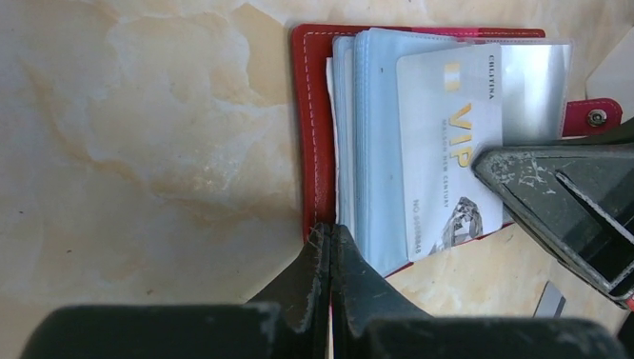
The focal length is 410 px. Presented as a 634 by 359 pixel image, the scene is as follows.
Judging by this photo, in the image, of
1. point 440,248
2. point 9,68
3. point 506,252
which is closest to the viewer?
point 9,68

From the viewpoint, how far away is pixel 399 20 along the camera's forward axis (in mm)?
163

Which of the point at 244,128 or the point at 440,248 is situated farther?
the point at 440,248

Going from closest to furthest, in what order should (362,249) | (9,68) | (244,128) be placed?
(9,68) < (244,128) < (362,249)

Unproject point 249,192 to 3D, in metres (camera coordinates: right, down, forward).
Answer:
(-0.022, 0.004, 0.135)

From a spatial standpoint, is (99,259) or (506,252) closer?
(99,259)

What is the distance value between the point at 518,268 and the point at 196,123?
23.4 centimetres

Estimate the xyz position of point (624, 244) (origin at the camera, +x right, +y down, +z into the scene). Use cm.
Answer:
(13.7, 2.9, 17.7)

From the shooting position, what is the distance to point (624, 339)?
1.465 ft

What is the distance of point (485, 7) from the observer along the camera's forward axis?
0.196m

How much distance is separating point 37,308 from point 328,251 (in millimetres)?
76

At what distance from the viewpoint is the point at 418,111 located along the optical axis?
0.512 ft

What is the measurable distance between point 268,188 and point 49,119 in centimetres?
6.4

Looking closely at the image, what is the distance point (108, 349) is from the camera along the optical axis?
3.3cm

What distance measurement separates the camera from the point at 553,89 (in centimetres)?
19.3

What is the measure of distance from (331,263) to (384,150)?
0.055 m

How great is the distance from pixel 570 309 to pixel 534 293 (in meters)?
0.086

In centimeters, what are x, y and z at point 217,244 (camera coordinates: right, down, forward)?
(-3.1, 2.0, 13.1)

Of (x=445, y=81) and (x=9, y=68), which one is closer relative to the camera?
(x=9, y=68)

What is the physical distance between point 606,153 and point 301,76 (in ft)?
0.447

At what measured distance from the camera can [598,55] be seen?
0.290 meters

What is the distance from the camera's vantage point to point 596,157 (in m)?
0.173

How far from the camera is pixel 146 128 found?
11.2 centimetres
